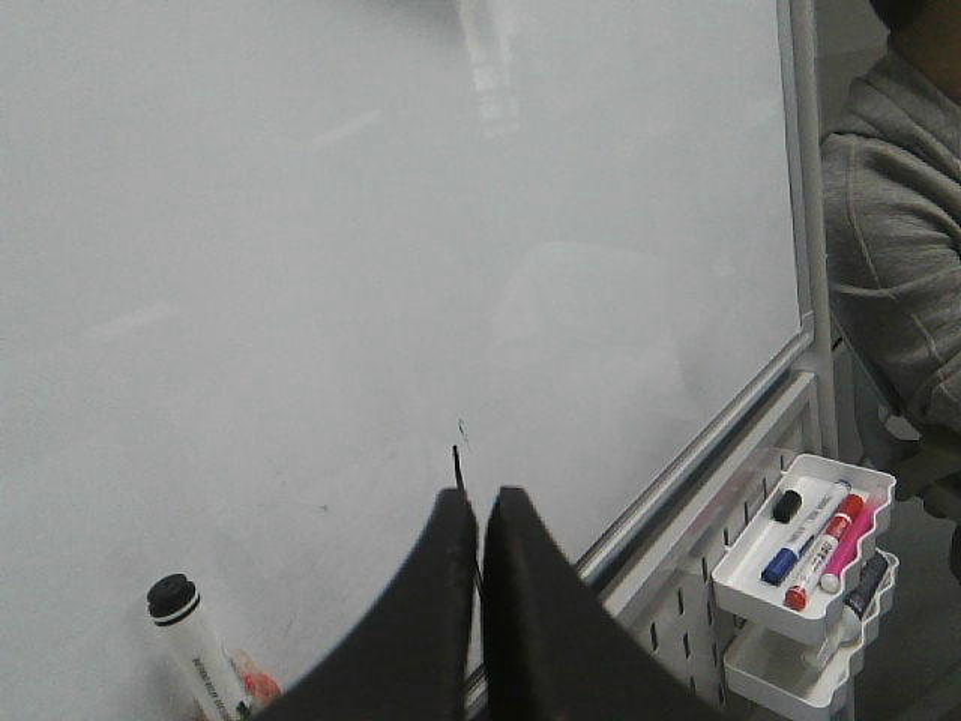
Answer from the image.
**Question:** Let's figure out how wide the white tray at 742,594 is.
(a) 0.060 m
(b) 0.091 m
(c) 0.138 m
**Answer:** (b)

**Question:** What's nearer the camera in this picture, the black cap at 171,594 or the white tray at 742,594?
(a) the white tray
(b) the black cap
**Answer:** (b)

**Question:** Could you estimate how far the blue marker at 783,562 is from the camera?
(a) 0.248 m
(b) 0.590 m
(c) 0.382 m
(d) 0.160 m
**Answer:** (b)

